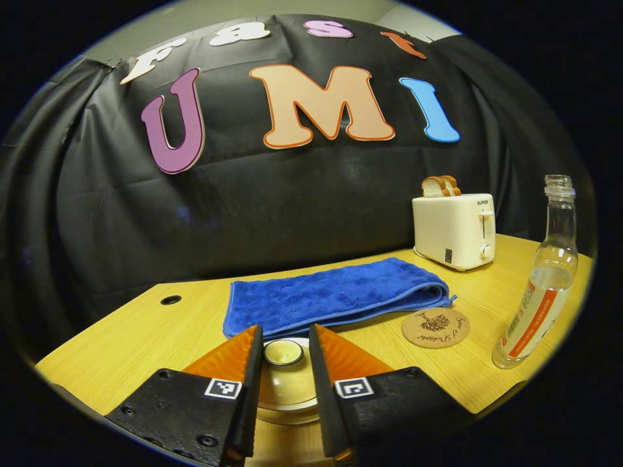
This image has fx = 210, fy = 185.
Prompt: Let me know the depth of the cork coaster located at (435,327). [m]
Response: Around 0.193m.

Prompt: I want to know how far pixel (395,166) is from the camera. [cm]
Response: Around 48.6cm.

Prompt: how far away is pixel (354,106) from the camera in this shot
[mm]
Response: Around 440mm.

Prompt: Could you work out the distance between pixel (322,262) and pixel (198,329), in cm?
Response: Around 35.5cm.

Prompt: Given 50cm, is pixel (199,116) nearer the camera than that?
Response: Yes.

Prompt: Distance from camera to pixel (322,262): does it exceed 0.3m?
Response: Yes.

